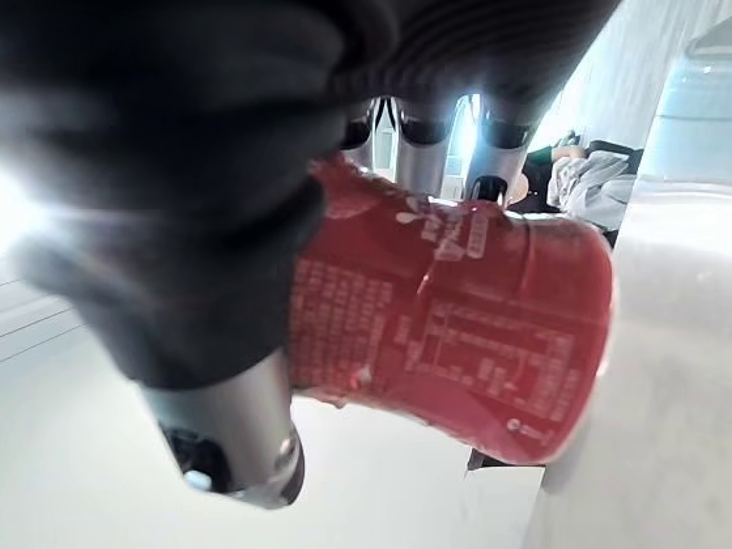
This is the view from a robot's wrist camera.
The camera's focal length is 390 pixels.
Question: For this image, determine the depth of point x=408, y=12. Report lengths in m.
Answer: Looks like 0.064 meters.

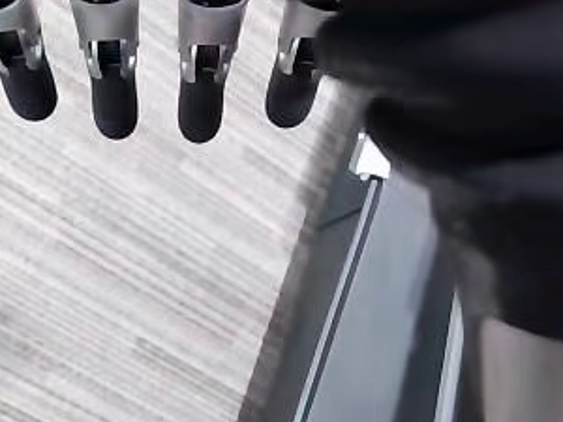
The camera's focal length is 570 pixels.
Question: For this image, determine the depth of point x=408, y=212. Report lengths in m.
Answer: Looks like 0.648 meters.

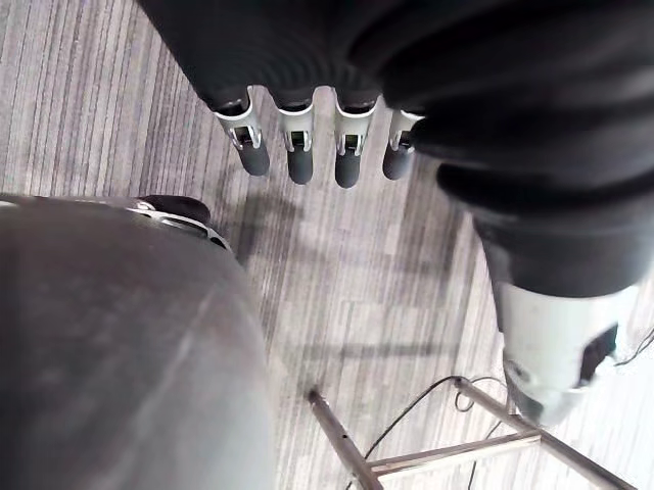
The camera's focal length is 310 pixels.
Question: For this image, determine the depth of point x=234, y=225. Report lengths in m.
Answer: Looks like 0.570 meters.

